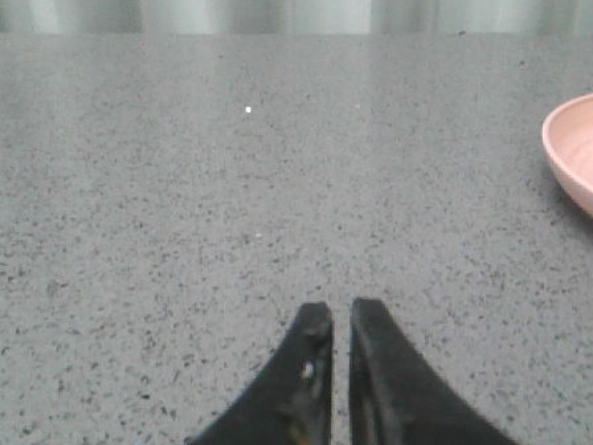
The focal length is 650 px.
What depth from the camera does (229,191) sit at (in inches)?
13.26

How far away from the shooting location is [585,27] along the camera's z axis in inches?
24.17

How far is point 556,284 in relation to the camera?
0.256 m

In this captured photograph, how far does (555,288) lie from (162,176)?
0.678 feet

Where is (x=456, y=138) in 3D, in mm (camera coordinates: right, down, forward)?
(98, -51, 393)

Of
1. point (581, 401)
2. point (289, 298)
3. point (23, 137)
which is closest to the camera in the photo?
point (581, 401)

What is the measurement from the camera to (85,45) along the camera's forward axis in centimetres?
59.5

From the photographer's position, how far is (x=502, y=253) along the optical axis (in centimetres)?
27.7

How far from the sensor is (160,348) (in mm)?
231

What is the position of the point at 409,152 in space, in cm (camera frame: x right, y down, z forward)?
(6.6, -4.1, 37.6)

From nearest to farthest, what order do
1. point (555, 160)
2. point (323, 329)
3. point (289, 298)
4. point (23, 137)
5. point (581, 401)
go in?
point (323, 329) < point (581, 401) < point (289, 298) < point (555, 160) < point (23, 137)

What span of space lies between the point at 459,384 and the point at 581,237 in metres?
0.116

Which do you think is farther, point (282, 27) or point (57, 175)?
point (282, 27)

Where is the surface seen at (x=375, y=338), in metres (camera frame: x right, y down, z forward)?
(0.012, 0.017, 0.096)

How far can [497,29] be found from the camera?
24.09 inches

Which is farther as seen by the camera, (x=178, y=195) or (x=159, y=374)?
(x=178, y=195)

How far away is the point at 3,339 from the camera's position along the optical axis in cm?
23.9

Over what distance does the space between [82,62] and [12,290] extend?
331 millimetres

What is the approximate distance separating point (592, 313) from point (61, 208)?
0.241 meters

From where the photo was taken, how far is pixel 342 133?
405mm

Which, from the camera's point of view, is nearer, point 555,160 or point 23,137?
point 555,160

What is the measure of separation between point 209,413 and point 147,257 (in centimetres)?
9.7

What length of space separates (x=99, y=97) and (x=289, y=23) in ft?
0.801
